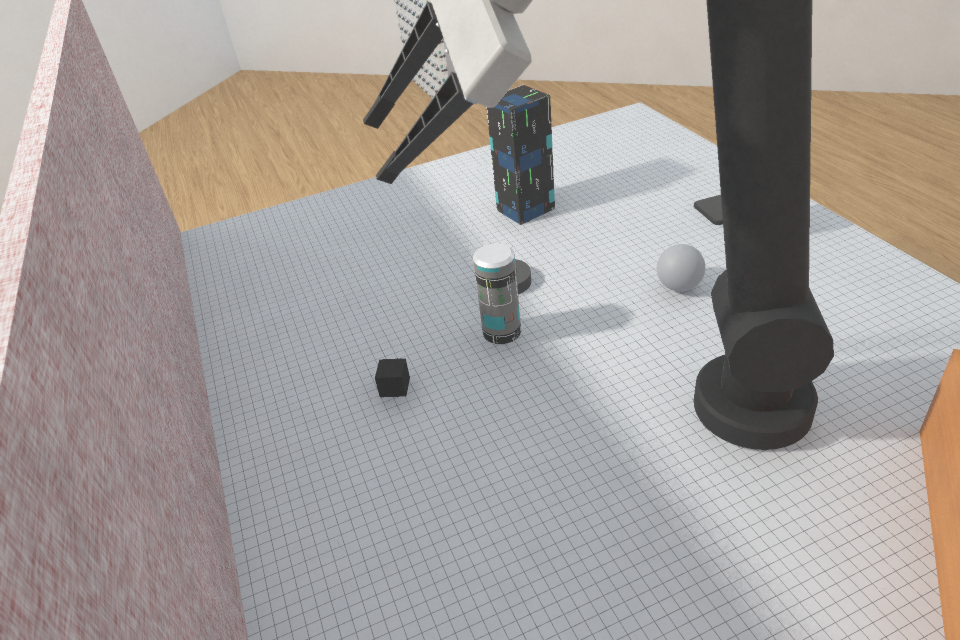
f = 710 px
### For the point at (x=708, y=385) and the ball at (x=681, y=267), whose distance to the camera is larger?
The ball at (x=681, y=267).

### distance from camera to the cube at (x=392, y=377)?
The camera is 34.8 inches from the cube at (x=392, y=377).

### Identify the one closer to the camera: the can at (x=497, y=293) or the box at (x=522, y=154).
The can sits closer.

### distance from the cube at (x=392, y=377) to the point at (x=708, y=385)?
I get 14.8 inches.

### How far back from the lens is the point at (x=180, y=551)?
That's 21.1 inches.

